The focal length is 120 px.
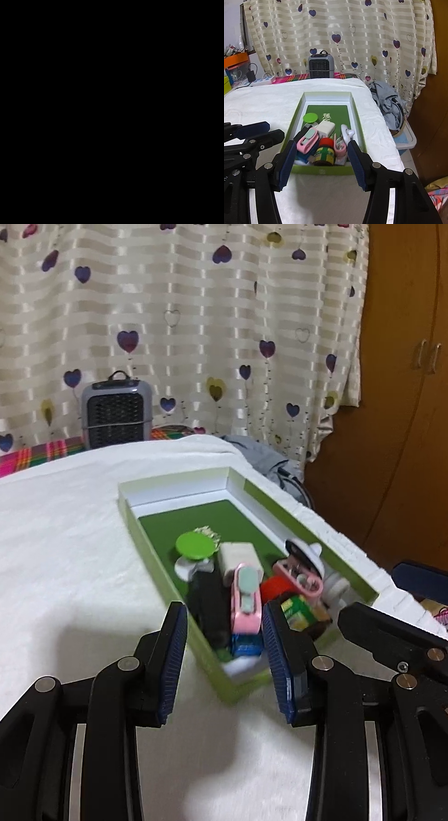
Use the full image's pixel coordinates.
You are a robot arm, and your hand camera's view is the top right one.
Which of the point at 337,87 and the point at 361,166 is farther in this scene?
the point at 337,87

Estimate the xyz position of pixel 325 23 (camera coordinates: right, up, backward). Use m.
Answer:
(-0.044, 0.574, -0.593)

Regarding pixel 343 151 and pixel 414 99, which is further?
pixel 414 99

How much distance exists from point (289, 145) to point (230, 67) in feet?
3.184

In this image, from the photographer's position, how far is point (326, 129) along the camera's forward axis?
0.776 feet

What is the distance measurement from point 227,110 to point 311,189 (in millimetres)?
471

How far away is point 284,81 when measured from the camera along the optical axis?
0.562 metres

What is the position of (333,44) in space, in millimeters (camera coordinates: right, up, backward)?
(-5, 451, -687)

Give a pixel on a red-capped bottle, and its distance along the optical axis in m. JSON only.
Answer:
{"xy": [324, 153], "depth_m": 0.179}

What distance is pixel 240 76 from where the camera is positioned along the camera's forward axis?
670 millimetres

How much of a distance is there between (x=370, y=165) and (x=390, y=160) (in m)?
0.155

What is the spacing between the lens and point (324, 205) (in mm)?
133

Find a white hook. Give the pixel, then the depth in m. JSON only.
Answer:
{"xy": [347, 133], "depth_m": 0.199}

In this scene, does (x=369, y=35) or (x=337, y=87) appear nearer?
(x=337, y=87)

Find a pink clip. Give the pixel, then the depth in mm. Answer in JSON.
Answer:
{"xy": [306, 141], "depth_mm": 195}

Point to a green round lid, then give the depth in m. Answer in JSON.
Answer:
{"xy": [310, 117], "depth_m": 0.255}

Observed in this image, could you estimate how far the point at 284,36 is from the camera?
586 mm

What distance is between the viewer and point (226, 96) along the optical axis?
1.404 feet

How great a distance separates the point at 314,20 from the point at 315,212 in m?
0.845

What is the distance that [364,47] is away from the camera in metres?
0.686

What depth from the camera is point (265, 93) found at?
42.1 centimetres

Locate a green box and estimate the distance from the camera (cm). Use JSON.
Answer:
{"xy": [321, 171], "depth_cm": 16.6}

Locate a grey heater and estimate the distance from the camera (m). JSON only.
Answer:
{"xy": [321, 64], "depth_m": 0.460}
